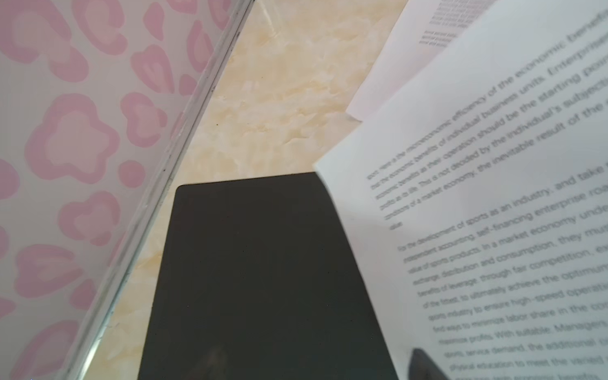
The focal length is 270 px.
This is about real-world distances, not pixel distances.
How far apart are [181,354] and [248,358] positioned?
0.062 metres

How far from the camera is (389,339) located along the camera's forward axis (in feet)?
0.560

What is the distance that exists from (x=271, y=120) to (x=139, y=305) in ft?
0.718

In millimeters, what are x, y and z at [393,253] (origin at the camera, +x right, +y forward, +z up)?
(55, 163, -37)

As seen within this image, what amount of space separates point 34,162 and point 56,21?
0.425 feet

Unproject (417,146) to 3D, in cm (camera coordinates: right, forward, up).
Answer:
(6.3, 15.1, 2.2)

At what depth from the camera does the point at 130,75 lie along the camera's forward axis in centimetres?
35.0

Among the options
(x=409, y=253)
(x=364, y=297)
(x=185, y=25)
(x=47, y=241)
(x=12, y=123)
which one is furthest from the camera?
(x=185, y=25)

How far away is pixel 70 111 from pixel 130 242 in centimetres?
14.9

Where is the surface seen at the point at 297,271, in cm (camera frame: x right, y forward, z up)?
(-0.5, 22.7, -6.5)

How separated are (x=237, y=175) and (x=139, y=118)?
0.175 metres

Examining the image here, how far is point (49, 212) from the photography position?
295mm

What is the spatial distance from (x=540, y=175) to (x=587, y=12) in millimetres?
60

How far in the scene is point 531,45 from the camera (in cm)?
11.7

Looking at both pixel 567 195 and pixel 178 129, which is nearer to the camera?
pixel 567 195

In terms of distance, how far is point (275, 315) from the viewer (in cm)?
21.9

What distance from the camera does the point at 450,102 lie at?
0.455 ft

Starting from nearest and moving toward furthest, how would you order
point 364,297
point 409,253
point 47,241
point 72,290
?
1. point 409,253
2. point 364,297
3. point 47,241
4. point 72,290

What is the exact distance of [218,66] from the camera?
40.7 centimetres

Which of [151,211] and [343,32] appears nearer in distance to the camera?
[343,32]

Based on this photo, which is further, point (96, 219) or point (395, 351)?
point (96, 219)

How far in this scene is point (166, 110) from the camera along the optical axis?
39.9 cm

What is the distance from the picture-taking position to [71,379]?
0.305m
